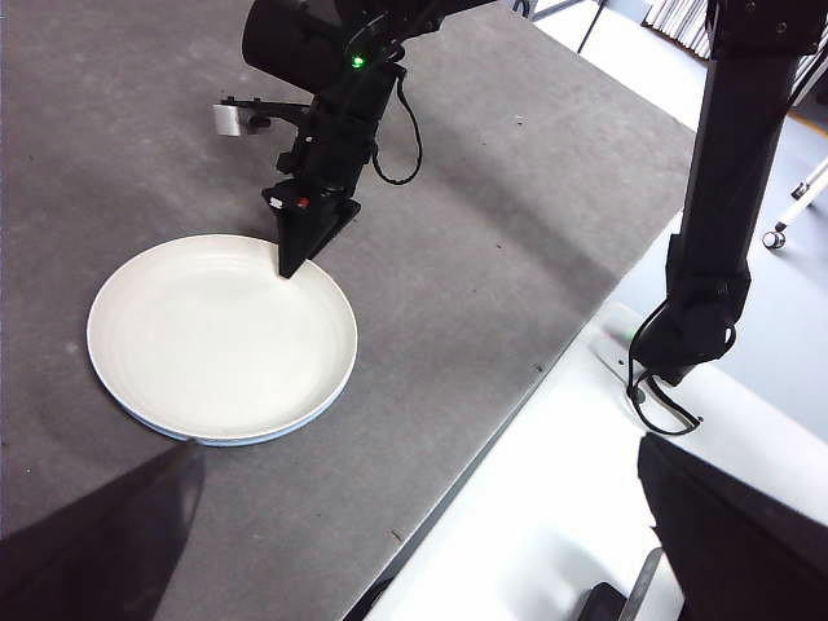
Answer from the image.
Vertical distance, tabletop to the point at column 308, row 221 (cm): 7.0
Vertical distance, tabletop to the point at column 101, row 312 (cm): 1.6
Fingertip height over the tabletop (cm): 32.8
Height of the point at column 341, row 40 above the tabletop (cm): 21.8
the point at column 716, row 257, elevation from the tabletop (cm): 14.9
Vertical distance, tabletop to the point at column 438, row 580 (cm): 0.0
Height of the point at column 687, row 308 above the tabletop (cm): 10.2
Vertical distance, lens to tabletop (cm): 43.9
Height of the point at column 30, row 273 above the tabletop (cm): 0.0
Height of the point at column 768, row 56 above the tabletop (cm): 29.8
